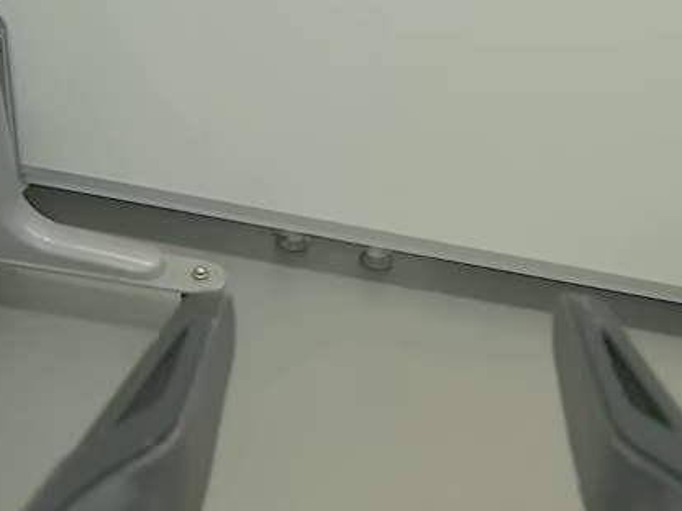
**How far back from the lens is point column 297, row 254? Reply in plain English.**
I'd say 90.0 cm.

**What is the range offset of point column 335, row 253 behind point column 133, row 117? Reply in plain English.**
My estimate is 14.6 cm.

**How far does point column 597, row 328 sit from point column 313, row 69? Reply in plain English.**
About 65.8 cm, straight-line.

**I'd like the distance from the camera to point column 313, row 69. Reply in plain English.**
That's 72.6 cm.

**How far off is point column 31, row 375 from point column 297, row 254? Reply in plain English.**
Approximately 31.5 cm.

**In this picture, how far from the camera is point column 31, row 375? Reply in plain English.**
Looks like 70.4 cm.

